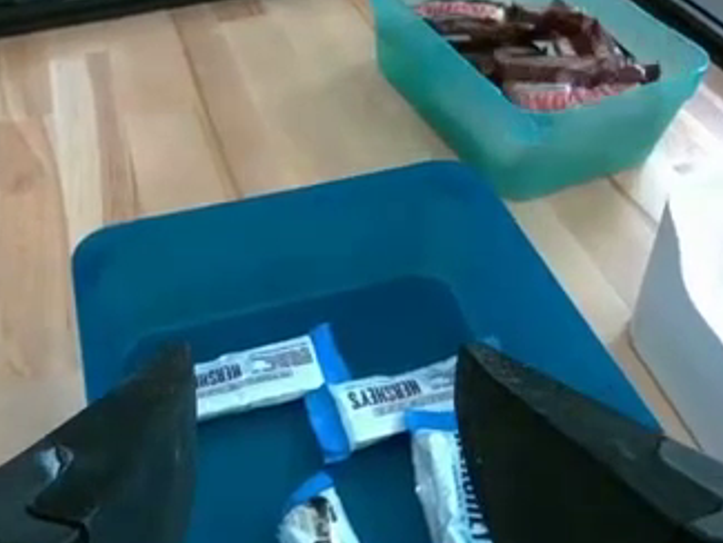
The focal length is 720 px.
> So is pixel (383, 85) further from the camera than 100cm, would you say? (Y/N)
N
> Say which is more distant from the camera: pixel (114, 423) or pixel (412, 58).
pixel (412, 58)
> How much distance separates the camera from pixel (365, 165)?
It's 44.0cm away.
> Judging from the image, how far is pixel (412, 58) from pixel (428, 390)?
Looks like 23.1cm.
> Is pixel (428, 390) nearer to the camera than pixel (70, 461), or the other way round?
Pixel (70, 461) is closest.
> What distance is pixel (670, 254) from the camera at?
Maybe 31.0cm.
